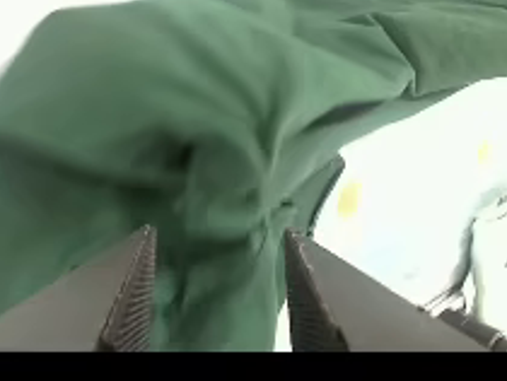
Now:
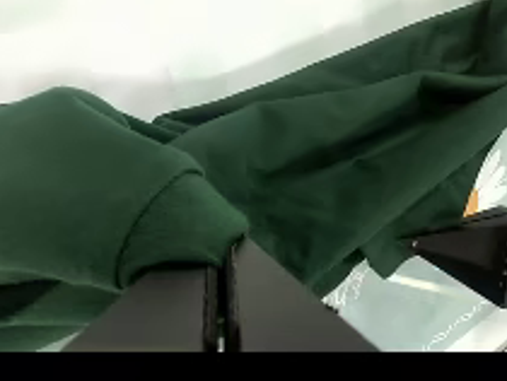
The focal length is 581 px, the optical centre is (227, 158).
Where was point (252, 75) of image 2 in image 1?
out of view
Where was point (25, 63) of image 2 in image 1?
out of view
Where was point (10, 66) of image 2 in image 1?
out of view
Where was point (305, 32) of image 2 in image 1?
out of view
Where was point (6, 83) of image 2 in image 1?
out of view
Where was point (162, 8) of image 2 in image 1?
out of view
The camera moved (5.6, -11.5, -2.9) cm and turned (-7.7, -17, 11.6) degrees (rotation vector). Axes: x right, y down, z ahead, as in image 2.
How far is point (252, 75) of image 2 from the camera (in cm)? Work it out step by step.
In image 1: out of view, so can't triangulate
Estimated depth ≈ 36.9 cm
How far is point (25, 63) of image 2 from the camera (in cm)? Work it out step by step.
In image 1: out of view, so can't triangulate
Estimated depth ≈ 29.5 cm
